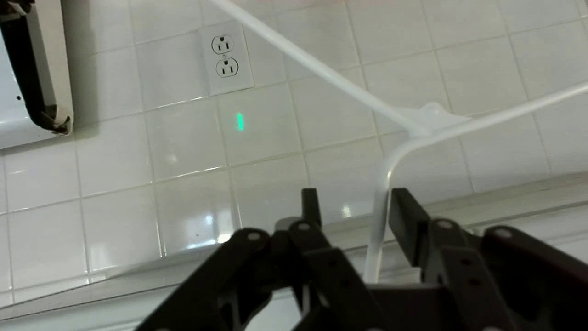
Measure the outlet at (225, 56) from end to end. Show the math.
True size ≈ 11.9 cm
Opposite edges: (218, 24), (233, 91)
Size in the image = √((233 - 218)² + (91 - 24)²) = 69 px
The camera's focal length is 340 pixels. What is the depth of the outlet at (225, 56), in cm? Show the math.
Depth = focal length × true size / size in the image = 340 × 11.9 / 69 = 58.6 cm
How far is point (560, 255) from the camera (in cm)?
10.6
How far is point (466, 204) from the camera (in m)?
0.50
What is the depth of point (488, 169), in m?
0.51
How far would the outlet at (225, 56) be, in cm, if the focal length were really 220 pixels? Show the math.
Depth = focal length × true size / size in the image = 220 × 11.9 / 69 = 37.9 cm
